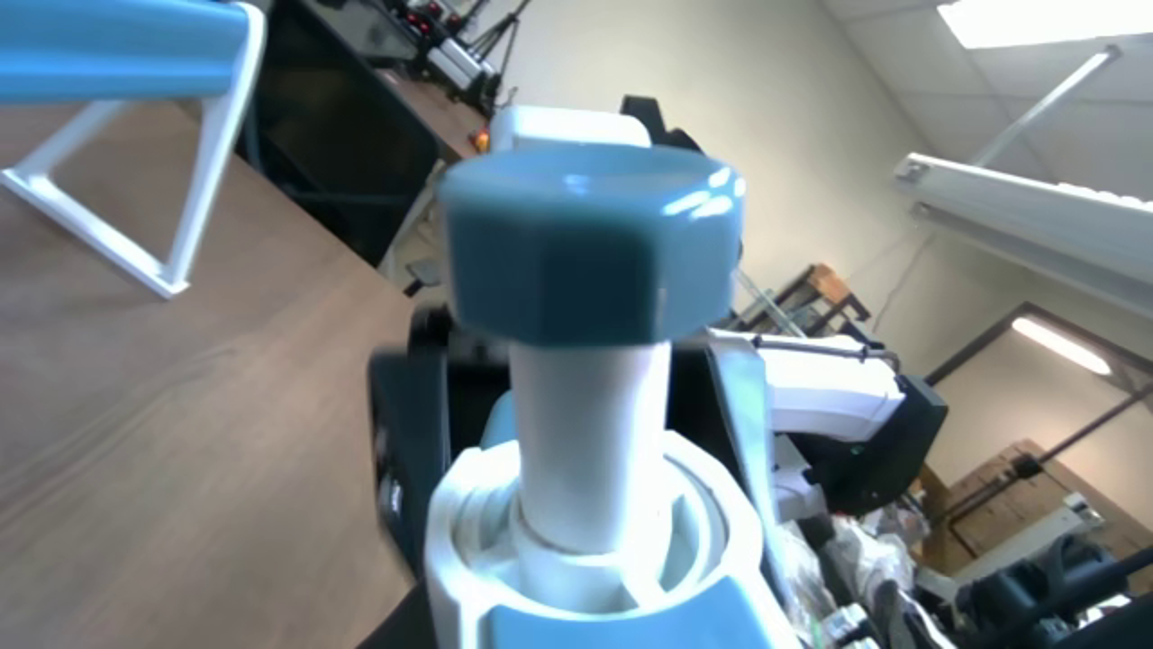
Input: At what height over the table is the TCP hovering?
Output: 37.5 cm
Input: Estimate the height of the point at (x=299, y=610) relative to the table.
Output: 0.0 cm
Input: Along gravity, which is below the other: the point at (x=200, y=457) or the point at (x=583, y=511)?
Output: the point at (x=200, y=457)
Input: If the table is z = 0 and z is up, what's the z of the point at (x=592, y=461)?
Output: 39.8 cm
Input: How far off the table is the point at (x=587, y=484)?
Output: 39.6 cm
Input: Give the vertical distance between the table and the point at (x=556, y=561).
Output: 38.6 cm
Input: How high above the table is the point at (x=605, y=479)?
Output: 39.8 cm
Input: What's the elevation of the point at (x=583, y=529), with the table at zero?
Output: 39.1 cm
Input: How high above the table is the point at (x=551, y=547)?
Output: 38.6 cm
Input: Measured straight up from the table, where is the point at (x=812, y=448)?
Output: 37.5 cm
